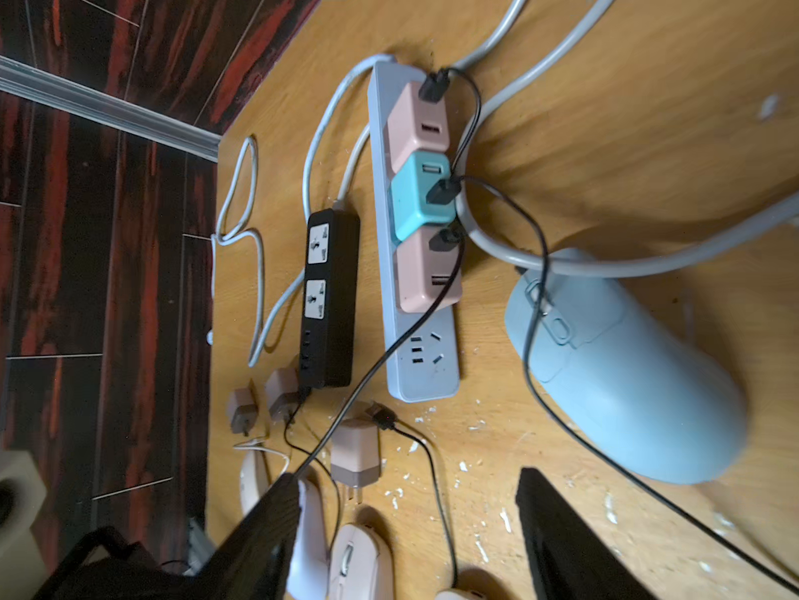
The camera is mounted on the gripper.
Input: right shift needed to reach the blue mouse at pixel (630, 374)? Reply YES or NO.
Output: YES
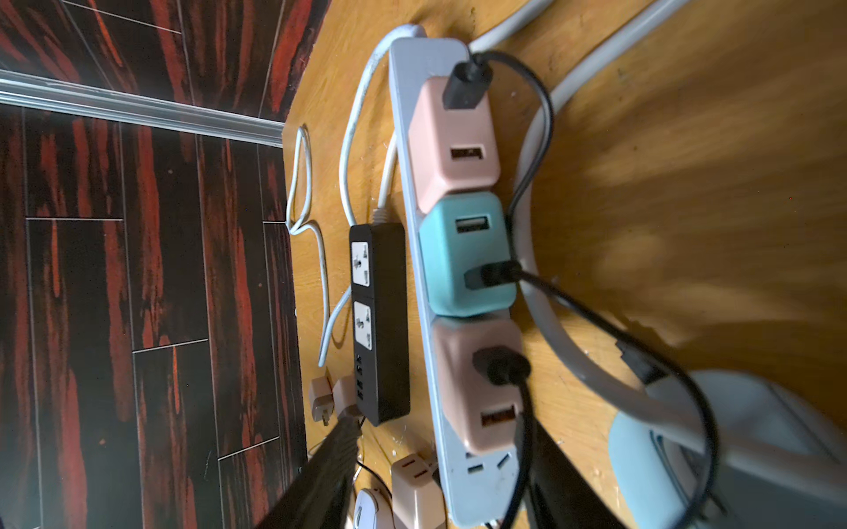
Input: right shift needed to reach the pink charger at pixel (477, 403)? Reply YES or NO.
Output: YES
